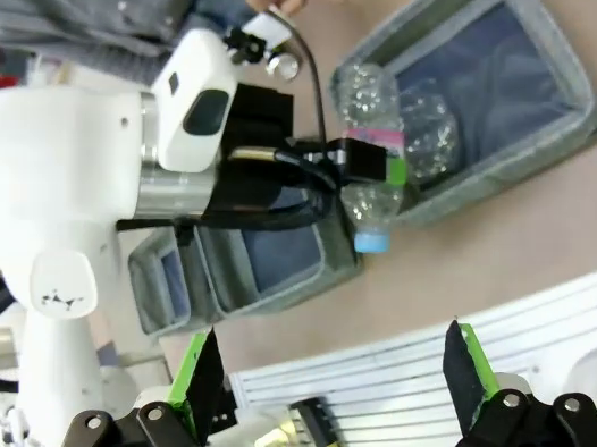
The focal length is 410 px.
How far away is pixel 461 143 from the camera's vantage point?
463 mm

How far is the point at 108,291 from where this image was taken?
0.846ft

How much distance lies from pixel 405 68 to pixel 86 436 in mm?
531

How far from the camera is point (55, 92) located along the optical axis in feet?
0.714

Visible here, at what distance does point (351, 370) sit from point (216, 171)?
64.5 centimetres

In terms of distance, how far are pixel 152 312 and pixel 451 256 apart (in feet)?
2.567

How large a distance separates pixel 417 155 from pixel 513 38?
191 mm

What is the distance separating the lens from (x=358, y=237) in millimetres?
376

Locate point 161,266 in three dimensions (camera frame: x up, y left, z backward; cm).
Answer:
(-10.9, 35.3, -103.5)

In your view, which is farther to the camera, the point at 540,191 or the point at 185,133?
the point at 540,191

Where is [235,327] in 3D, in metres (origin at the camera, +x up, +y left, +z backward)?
(-0.211, 0.128, -0.824)

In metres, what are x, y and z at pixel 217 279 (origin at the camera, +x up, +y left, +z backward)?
(-0.101, 0.146, -0.739)

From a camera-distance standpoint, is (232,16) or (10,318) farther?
(10,318)

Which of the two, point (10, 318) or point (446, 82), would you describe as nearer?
point (446, 82)

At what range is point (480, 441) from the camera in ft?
0.259

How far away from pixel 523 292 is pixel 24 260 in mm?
475

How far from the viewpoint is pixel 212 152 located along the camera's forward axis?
24.4 centimetres

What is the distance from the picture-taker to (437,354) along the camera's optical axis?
657mm

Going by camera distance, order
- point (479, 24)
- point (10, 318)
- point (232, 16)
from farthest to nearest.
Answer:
1. point (10, 318)
2. point (232, 16)
3. point (479, 24)

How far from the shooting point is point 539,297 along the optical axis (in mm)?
528

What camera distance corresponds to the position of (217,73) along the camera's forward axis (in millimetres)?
218

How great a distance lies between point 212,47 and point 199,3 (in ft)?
2.111

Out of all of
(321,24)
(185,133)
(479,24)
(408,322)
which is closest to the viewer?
(185,133)
